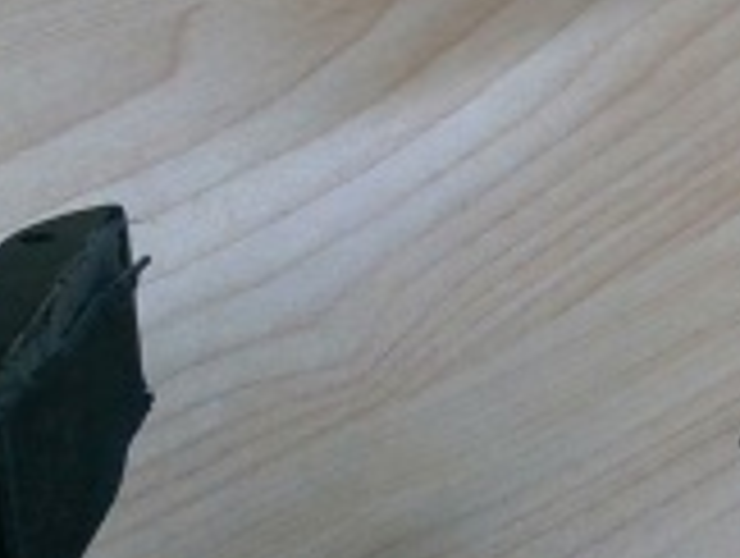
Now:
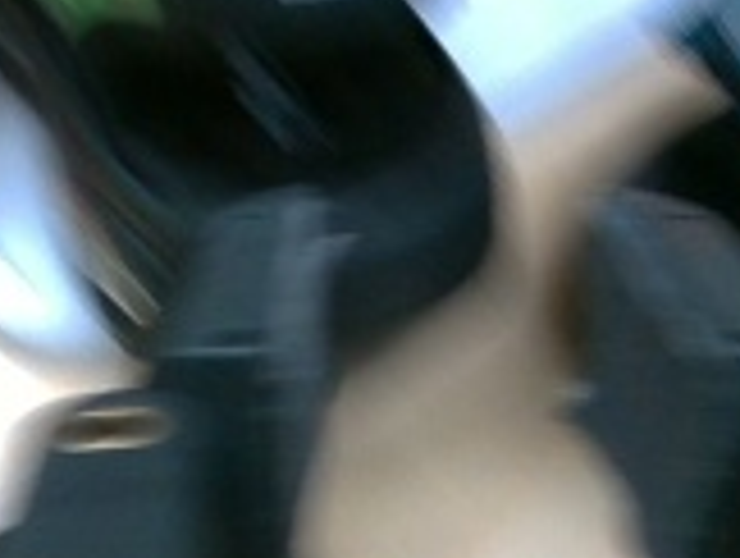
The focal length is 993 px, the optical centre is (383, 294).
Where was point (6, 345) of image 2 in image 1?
out of view
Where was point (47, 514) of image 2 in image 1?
on the gripper
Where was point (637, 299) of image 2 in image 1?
on the gripper
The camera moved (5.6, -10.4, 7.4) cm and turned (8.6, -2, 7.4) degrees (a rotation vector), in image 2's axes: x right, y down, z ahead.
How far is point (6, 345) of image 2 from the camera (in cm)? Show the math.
In image 1: out of view, so can't triangulate
Estimated depth: about 17.3 cm
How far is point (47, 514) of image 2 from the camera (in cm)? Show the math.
In image 1: it moves with the camera, so can't triangulate
Estimated depth: about 6.6 cm
